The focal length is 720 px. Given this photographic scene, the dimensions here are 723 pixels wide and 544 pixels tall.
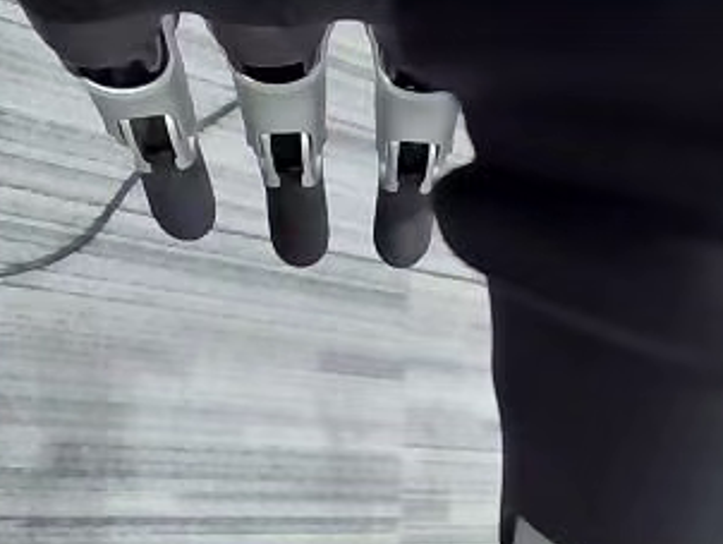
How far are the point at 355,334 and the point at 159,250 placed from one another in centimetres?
21.3

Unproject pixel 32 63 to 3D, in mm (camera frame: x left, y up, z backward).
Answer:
(284, 177, -689)

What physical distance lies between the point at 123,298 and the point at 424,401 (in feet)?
1.093

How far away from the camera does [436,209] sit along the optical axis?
0.272 ft

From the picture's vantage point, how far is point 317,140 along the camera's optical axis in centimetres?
17.1

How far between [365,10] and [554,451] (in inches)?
2.03

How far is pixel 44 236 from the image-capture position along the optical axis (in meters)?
0.662

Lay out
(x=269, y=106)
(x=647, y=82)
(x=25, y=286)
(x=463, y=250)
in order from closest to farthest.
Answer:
(x=647, y=82) → (x=463, y=250) → (x=269, y=106) → (x=25, y=286)

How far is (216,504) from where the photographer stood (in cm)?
67.7

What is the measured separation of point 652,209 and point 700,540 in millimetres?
35

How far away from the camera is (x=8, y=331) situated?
629 millimetres

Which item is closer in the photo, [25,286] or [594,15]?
[594,15]

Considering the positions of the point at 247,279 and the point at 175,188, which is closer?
the point at 175,188

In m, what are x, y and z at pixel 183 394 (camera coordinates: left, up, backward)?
(0.166, -0.115, -0.682)

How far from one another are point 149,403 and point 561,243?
25.46 inches

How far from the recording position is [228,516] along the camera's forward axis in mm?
681

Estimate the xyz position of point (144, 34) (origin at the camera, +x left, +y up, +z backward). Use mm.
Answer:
(32, 34, -115)

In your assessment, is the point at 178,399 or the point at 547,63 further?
the point at 178,399

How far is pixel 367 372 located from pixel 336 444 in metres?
0.084

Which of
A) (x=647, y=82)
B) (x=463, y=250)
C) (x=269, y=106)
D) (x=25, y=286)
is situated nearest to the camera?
(x=647, y=82)

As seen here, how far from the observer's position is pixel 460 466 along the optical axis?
81.5 cm

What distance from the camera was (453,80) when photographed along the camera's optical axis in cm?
7.2

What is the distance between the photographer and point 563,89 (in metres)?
0.062
